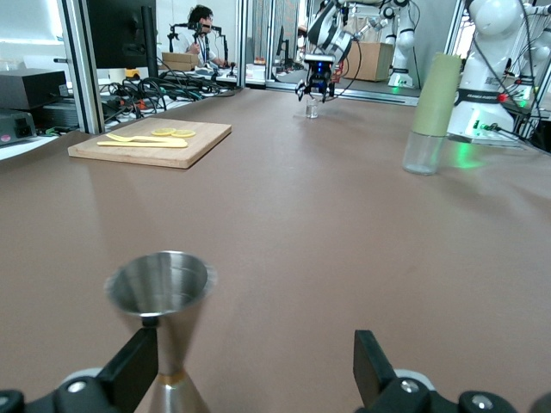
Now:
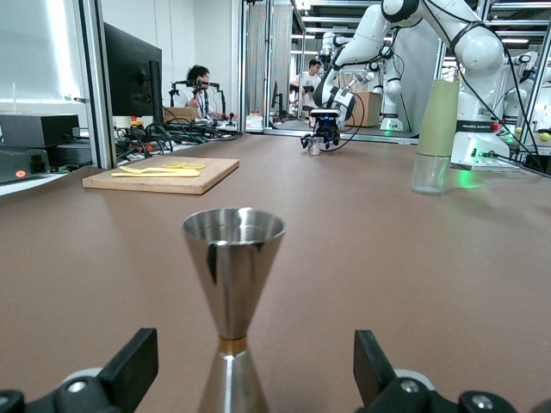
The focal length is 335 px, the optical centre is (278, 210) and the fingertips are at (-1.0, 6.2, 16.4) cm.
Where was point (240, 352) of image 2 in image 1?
[177, 384]
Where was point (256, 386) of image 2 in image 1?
[197, 408]
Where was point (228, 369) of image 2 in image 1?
[167, 397]
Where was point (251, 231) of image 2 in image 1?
[188, 276]
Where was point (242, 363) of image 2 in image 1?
[178, 393]
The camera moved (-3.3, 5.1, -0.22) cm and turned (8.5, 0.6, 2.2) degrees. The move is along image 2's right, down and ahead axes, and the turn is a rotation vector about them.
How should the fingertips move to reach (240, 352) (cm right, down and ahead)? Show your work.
Match in image 1: (177, 384)
Lens distortion: small
With the camera's turn undone = (177, 384) rotated by (-8.5, -0.6, -2.2) degrees = (172, 458)
Disparity in y = 458 - 352 = 106 px
Pixels from centre = 458 - 210 = 248 px
Depth = (focal length * move down - pixels from centre * move ahead) / disparity = (335 * 5.1 - 248 * (-0.22)) / 106 = (1708.5 - (-54.56)) / 106 = 1763.06 / 106 = 16.6 cm
Right of the camera = (x - centre x) * depth / focal length = (240 - 278) * 16.6 / 335 = -1.9 cm
Down from the camera = (y - centre y) * depth / focal length = (352 - 210) * 16.6 / 335 = 7.0 cm
Offset = (right, down, depth) - fingertips = (-1.9, 7.0, 16.6) - (-1.0, 6.2, 16.4) = (-0.9, 0.8, 0.2) cm
Between the fingers? yes
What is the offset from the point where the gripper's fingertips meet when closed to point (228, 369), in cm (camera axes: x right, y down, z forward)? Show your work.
Match in image 1: (167, 397)
Lens distortion: small
With the camera's turn undone = (167, 397) rotated by (-8.5, -0.6, -2.2) degrees = (160, 474)
Disparity in y = 474 - 369 = 105 px
Pixels from centre = 474 - 210 = 264 px
Depth = (focal length * move down - pixels from centre * move ahead) / disparity = (335 * 5.1 - 264 * (-0.22)) / 105 = (1708.5 - (-58.08)) / 105 = 1766.58 / 105 = 16.8 cm
Right of the camera = (x - centre x) * depth / focal length = (228 - 278) * 16.8 / 335 = -2.5 cm
Down from the camera = (y - centre y) * depth / focal length = (369 - 210) * 16.8 / 335 = 8.0 cm
Offset = (right, down, depth) - fingertips = (-2.5, 8.0, 16.8) - (-1.0, 6.2, 16.4) = (-1.5, 1.8, 0.4) cm
Between the fingers? no
